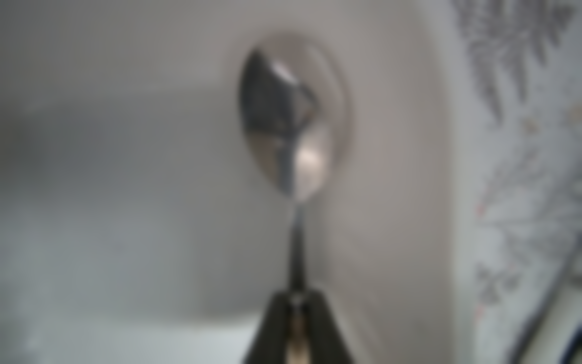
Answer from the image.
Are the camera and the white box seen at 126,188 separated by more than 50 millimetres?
Yes.
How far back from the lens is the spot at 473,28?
About 101 millimetres.
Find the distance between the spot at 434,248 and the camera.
About 112 millimetres.
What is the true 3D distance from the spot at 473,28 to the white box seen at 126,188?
About 176 millimetres.
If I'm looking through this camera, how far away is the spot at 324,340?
About 64 millimetres.
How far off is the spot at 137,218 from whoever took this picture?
About 87 millimetres.
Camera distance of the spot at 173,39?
About 81 millimetres.
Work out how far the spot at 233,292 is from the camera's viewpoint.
About 98 millimetres.
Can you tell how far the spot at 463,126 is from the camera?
About 107 millimetres.
